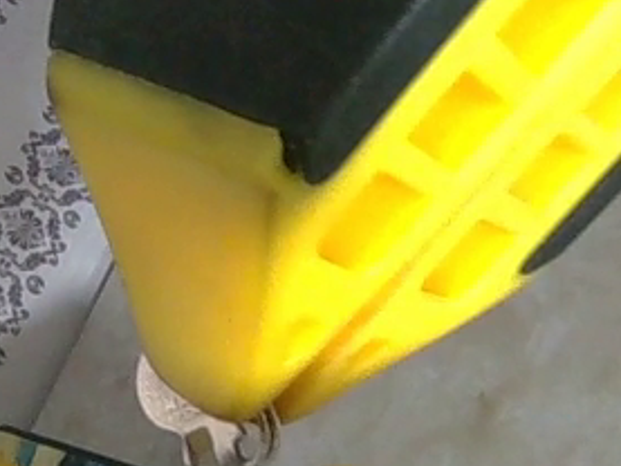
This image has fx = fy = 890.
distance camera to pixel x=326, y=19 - 2.6 inches
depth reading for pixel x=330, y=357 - 3.6 inches
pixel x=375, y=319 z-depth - 3.5 inches
